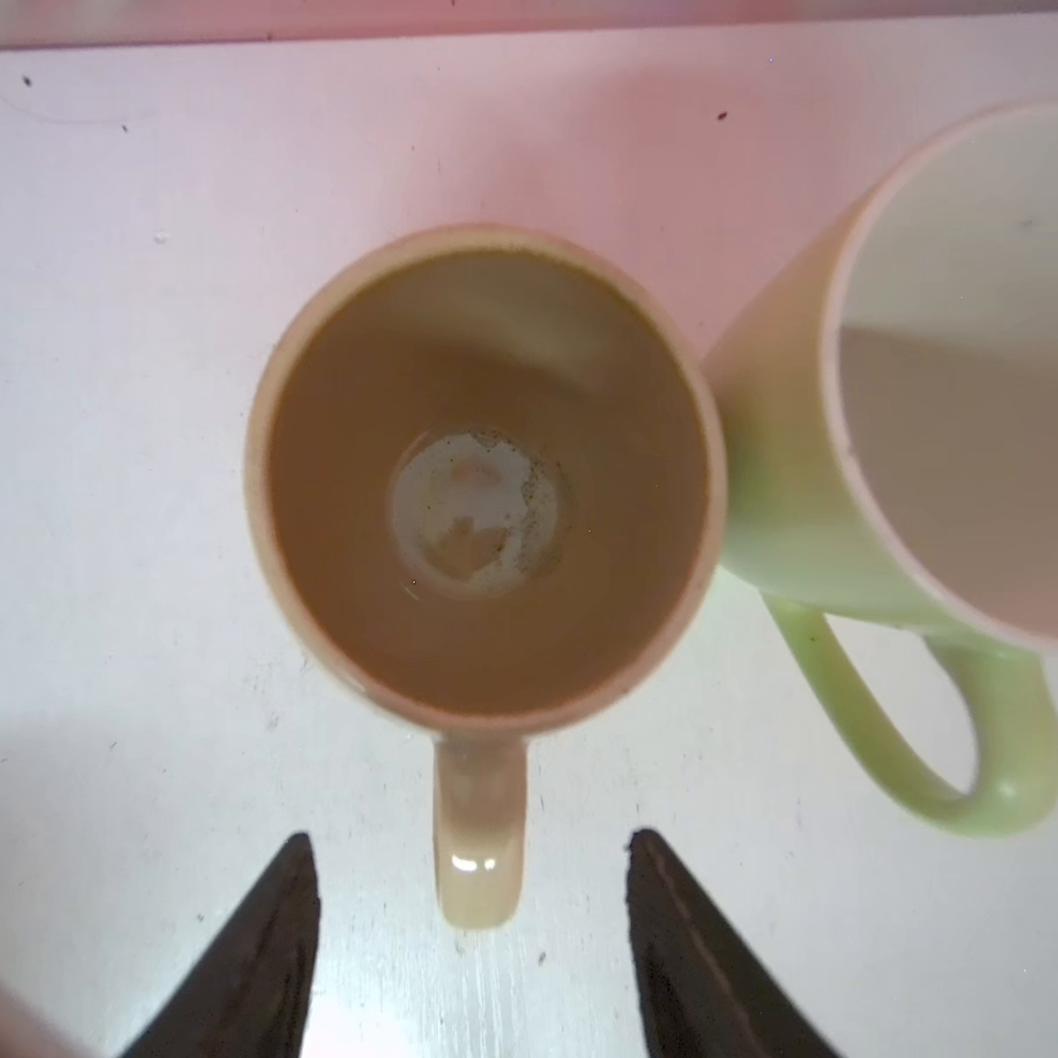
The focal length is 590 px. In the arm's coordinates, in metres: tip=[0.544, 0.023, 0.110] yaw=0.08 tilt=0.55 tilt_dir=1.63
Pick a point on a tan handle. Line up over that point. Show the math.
Tan handle: at (478, 851)
Spot straight below the gripper: (454, 818)
Gap right in the image: about 0.005 m
Gap up in the image: about -0.005 m
Image right, in the arm's axes = (cos(yaw), sin(yaw)) = (cos(0.08), sin(0.08)) = (0.997, 0.080)
Image up, in the arm's axes = (-sin(yaw), cos(yaw)) = (-0.080, 0.997)
Move = gap right * image right + gap up * image up = 0.005 * (0.997, 0.080) + (-0.005) * (-0.080, 0.997) = (0.005, -0.005) m
New position = tip + move = (0.544, 0.023) + (0.005, -0.005) = (0.549, 0.018) m
Distance to move = sqrt(0.005^2 + (-0.005)^2) = 0.007 m
Lined up before the move (within 0.02 m)? 0.007 < 0.02, so yes
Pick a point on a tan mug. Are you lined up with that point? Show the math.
Tan mug: at (483, 476)
Spot straight below the gripper: (454, 818)
Gap right in the image: about 0.010 m
Gap up in the image: about 0.072 m
Image right, in the arm's axes = (cos(yaw), sin(yaw)) = (cos(0.08), sin(0.08)) = (0.997, 0.080)
Image up, in the arm's axes = (-sin(yaw), cos(yaw)) = (-0.080, 0.997)
Move = gap right * image right + gap up * image up = 0.010 * (0.997, 0.080) + 0.072 * (-0.080, 0.997) = (0.004, 0.073) m
New position = tip + move = (0.544, 0.023) + (0.004, 0.073) = (0.548, 0.096) m
Distance to move = sqrt(0.004^2 + 0.073^2) = 0.073 m
Lined up (within 0.02 m)? 0.073 >= 0.02, so no
